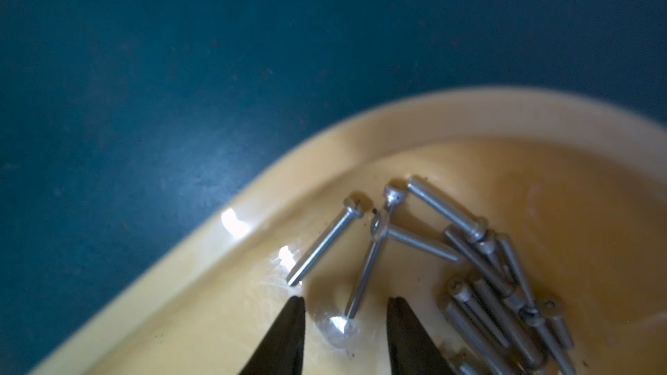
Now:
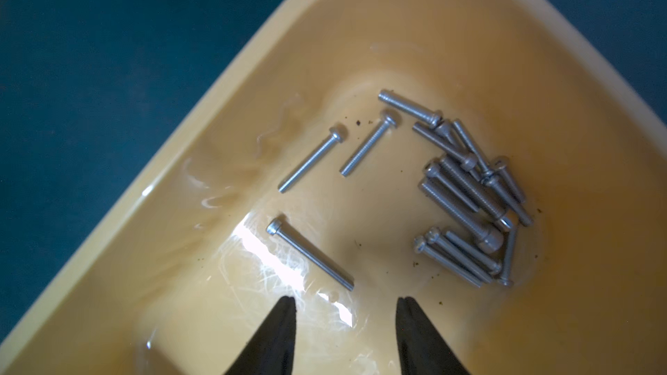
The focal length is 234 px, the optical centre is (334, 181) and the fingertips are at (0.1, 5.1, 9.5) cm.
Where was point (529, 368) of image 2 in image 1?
out of view
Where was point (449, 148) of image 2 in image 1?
[490, 273]
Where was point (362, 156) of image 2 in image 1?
[374, 255]
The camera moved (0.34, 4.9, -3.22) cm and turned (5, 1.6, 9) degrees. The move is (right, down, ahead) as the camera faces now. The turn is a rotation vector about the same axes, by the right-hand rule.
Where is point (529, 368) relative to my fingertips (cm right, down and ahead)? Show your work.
Same point in image 1: out of view, so can't triangulate
Estimated depth ≈ 10.6 cm
Right of the camera ≈ 8.8 cm
Down from the camera ≈ 7.9 cm
From the fingertips = (right, down, depth) − fingertips = (8.8, 7.9, 10.6) − (0.1, 5.1, 9.5) = (8.7, 2.8, 1.1) cm
If I closed now, would that point be between the fingertips? no
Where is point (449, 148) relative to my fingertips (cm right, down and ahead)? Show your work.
Same point in image 1: (490, 273)
Lens distortion: small
With the camera's turn undone = (490, 273) rotated by (-5, -1.6, -9) degrees = (500, 269)
Disparity in y = 269 − 148 = 121 px
Pixels from centre = 269 − 181 = 88 px
Depth = (focal length × move down − pixels from centre × move ahead) ÷ disparity = (234 × 4.9 − 88 × (-3.22)) ÷ 121 = (1146.6 − (-283.36)) ÷ 121 = 1429.96 ÷ 121 = 11.8 cm
Right of the camera ≈ 5.8 cm
Down from the camera ≈ -1.5 cm
From the fingertips = (right, down, depth) − fingertips = (5.8, -1.5, 11.8) − (0.1, 5.1, 9.5) = (5.7, -6.6, 2.3) cm
If I closed now, would that point be between the fingertips? no
